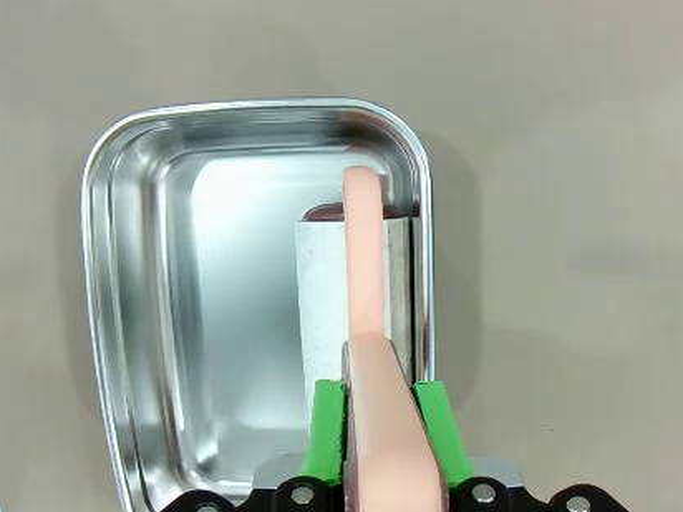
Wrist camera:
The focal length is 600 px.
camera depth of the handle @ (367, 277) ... 176 mm
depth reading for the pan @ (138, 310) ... 251 mm
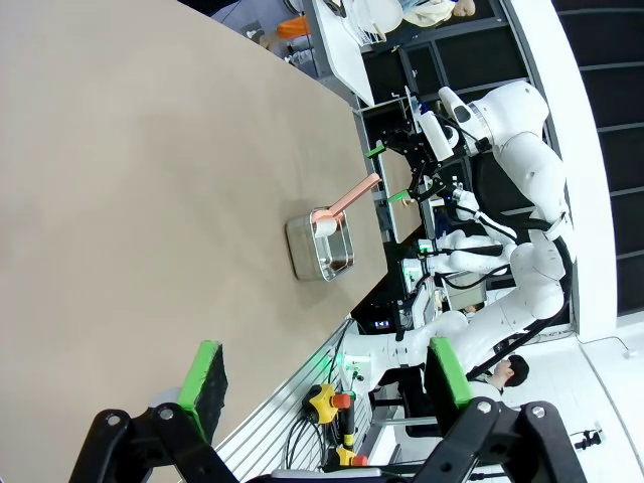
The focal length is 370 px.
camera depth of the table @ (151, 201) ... 357 mm
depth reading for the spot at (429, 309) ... 2517 mm
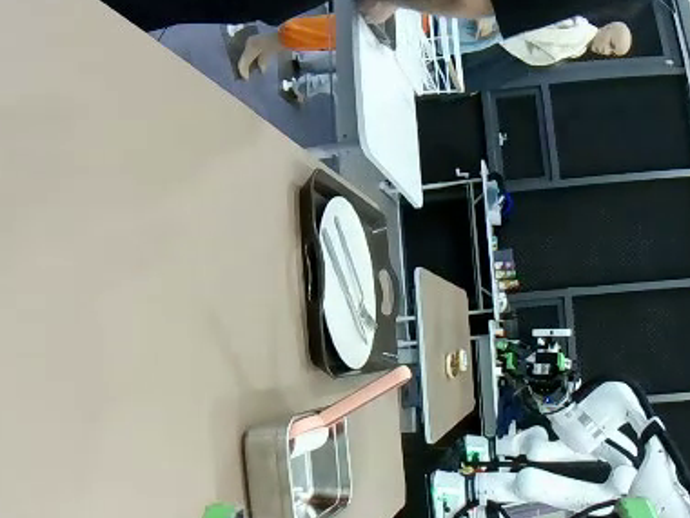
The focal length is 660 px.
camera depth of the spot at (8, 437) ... 355 mm
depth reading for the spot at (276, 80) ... 2951 mm
